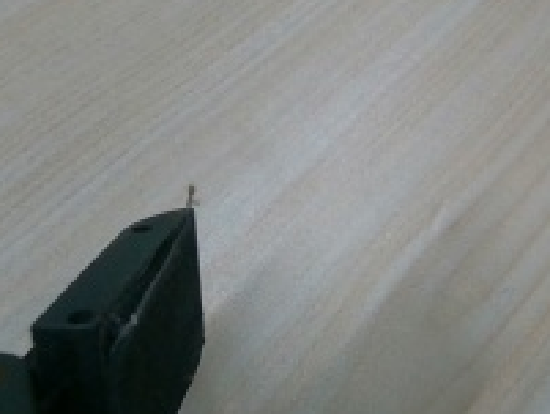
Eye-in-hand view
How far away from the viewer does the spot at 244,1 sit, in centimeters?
Close to 15.8 centimeters.

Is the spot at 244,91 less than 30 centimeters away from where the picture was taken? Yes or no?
Yes.

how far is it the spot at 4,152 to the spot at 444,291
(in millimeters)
Straight line: 100 millimeters.

